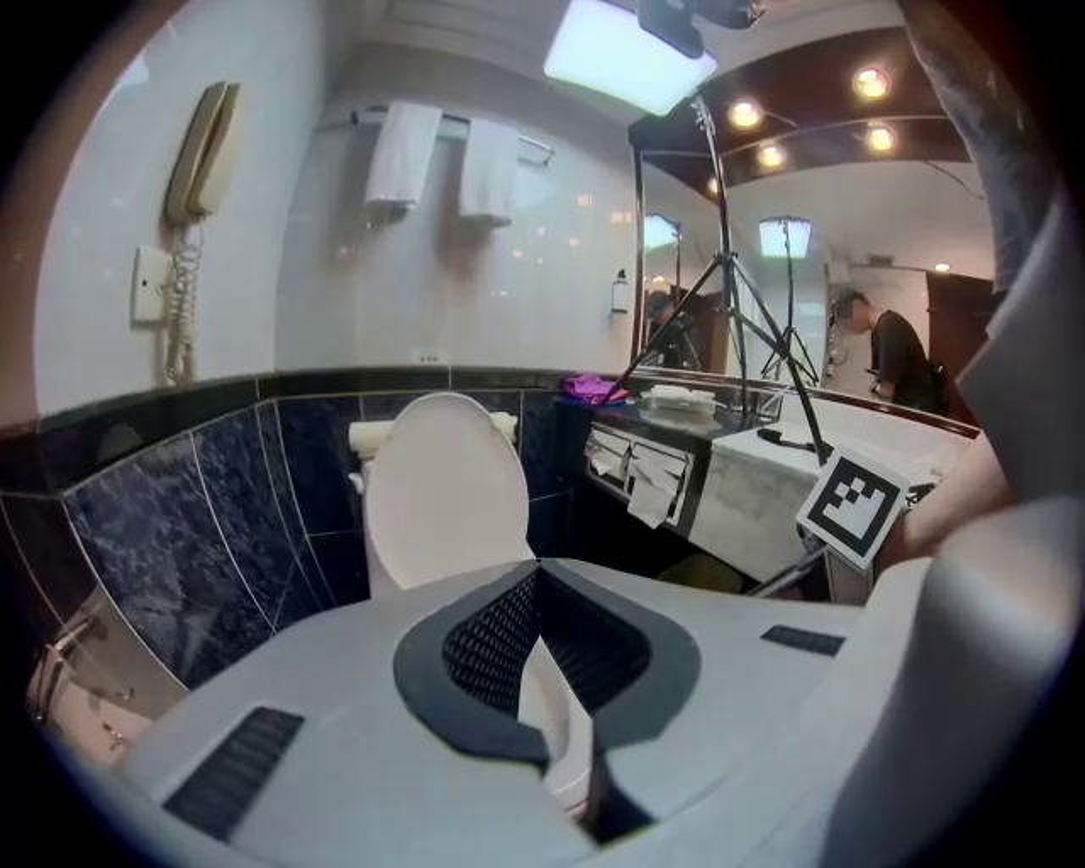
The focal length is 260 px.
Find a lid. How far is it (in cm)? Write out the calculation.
Position in the image: (446, 499)
Edges: (365, 504), (518, 466)
Span in pixels = sqrt((518 - 365)^2 + (504 - 466)^2) = 158 px
Physical span ≈ 33.7 cm
Distance from the camera = focal length * physical span / span in pixels = 260 * 33.7 / 158 = 55.5 cm
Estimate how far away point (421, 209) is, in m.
0.52
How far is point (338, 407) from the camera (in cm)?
55.9
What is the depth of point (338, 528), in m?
0.61
